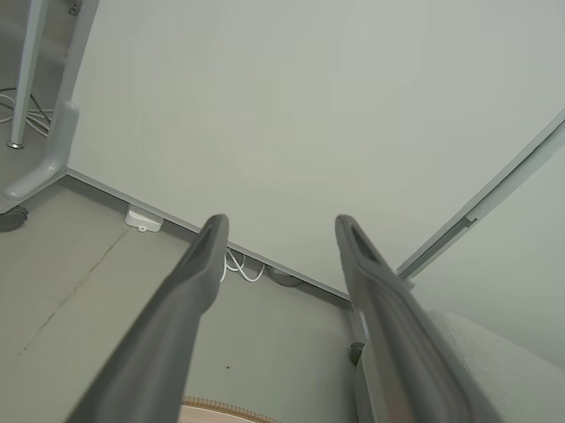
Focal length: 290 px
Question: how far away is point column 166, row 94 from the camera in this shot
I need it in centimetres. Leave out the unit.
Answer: 63.2

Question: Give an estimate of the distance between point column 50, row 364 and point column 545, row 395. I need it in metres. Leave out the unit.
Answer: 0.885

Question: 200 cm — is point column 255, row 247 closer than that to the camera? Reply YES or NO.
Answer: YES

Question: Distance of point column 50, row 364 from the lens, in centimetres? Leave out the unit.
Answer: 48.2

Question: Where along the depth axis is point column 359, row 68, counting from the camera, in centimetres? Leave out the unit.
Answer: 59.7

